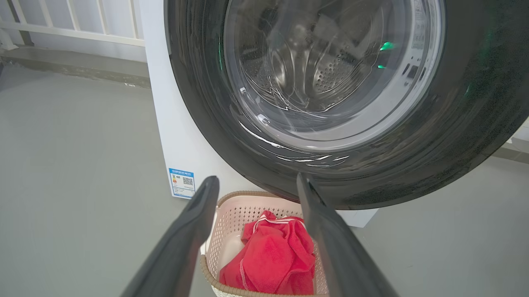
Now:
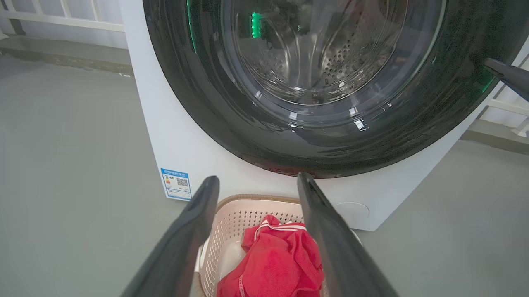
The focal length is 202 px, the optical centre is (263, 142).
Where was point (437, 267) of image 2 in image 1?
[421, 260]
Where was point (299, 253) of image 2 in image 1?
[292, 239]
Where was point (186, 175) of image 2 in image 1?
[191, 174]
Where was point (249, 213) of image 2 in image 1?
[248, 208]
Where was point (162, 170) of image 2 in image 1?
[170, 169]
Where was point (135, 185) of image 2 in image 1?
[142, 185]
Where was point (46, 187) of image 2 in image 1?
[58, 187]
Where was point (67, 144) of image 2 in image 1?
[77, 148]
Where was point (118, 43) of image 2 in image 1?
[123, 55]
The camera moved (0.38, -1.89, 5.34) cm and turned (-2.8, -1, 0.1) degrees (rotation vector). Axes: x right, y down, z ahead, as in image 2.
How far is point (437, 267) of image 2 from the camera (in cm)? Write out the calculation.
Match in image 1: (421, 260)
Lens distortion: too large to triangulate
Depth by eye ≈ 47.3 cm
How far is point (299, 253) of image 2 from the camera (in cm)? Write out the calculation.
Match in image 1: (292, 239)
Lens distortion: small
With the camera's turn undone = (292, 239) rotated by (2.8, 1, -0.1) degrees = (295, 227)
Disparity in y = 227 - 253 = -26 px
Pixels from centre = 227 - 142 = 85 px
Depth = (focal length · move down - pixels from centre · move ahead) / disparity = (202 · (-1.89) - 85 · 5.34) / (-26) = (-381.78 - 453.9) / (-26) = -835.68 / (-26) = 32.1 cm
